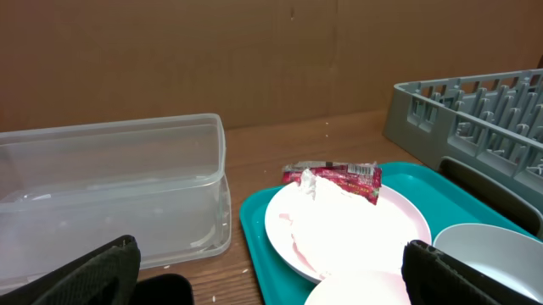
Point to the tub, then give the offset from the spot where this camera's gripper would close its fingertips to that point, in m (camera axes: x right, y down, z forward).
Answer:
(111, 195), offset (-0.144, 0.004, 0.152)

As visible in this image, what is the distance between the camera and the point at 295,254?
0.300 metres

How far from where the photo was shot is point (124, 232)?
0.915ft

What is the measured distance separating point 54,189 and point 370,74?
26.21 inches

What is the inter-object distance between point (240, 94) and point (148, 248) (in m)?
0.385

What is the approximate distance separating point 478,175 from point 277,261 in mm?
307

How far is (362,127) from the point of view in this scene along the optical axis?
62.0 centimetres

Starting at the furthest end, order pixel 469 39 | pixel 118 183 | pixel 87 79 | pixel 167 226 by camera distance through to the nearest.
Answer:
1. pixel 469 39
2. pixel 87 79
3. pixel 118 183
4. pixel 167 226

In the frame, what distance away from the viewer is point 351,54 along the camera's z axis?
62.5 cm

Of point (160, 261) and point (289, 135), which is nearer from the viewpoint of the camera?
point (160, 261)

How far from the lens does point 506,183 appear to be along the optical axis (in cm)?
34.8

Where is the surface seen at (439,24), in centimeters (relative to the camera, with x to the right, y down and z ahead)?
(39.9, -30.8, 65.0)

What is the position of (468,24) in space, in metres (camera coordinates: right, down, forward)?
(0.483, -0.318, 0.671)

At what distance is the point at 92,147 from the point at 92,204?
0.634ft

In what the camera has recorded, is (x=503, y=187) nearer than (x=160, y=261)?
No

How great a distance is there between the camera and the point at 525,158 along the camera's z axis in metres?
0.324

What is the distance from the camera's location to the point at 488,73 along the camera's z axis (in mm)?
759

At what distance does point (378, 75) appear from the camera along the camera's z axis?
2.193ft
